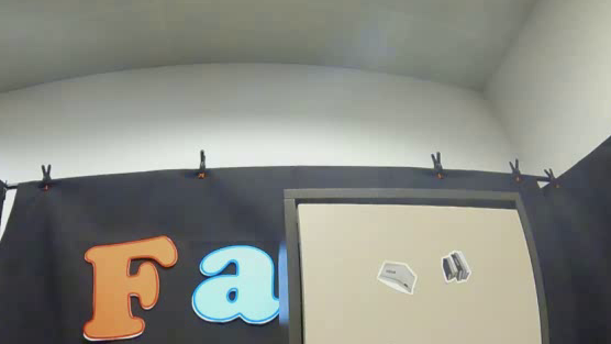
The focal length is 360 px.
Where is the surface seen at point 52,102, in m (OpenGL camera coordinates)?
(-1.751, 0.697, -2.036)

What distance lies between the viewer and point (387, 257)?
17.89 inches

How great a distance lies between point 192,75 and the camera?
2405 millimetres

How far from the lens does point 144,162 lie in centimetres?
191.8

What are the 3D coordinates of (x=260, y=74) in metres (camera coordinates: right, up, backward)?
(-0.290, 0.843, -2.541)

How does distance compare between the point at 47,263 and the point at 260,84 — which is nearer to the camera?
the point at 47,263

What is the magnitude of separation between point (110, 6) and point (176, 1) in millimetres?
410

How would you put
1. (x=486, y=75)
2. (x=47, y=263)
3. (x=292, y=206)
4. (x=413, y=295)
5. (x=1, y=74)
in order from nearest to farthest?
(x=413, y=295) < (x=292, y=206) < (x=47, y=263) < (x=1, y=74) < (x=486, y=75)

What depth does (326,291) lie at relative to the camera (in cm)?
41.9

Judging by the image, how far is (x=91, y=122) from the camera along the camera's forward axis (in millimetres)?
2023

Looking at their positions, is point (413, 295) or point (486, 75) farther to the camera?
point (486, 75)

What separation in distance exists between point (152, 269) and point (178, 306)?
0.140m

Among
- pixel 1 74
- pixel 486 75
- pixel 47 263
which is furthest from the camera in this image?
pixel 486 75

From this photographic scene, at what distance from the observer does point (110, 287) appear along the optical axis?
2.498ft

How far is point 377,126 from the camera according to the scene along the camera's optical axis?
2395mm

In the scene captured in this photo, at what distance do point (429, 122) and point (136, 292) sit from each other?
2285 mm

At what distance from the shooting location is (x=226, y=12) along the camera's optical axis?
211.1 centimetres

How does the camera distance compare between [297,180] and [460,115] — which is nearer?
[297,180]

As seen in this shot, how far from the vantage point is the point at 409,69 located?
2.771 metres

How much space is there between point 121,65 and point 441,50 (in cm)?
241.6

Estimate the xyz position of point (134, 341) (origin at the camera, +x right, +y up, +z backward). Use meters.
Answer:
(-0.403, -0.456, -0.674)

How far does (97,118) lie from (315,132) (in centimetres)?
146.5

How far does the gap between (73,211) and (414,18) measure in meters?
2.486
